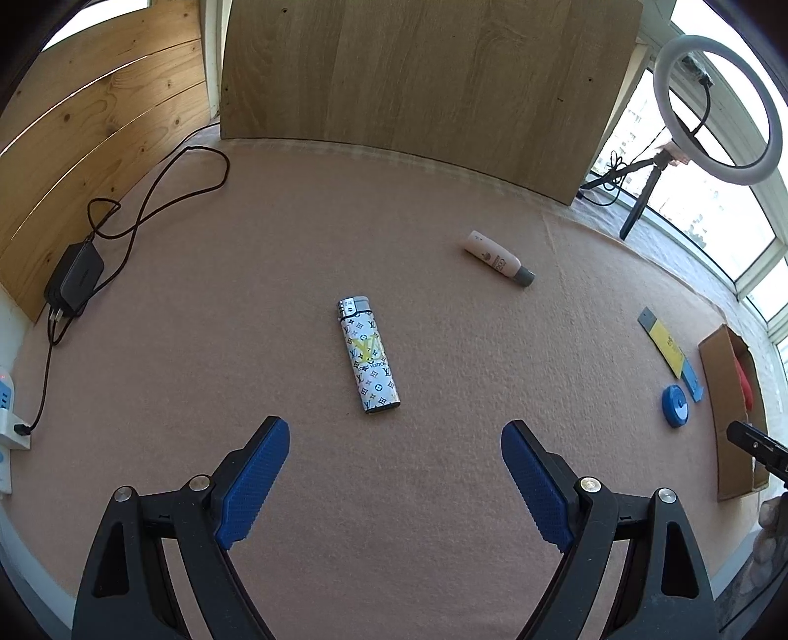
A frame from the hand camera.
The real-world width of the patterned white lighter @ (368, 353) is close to 23mm.
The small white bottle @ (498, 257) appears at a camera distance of 257mm.
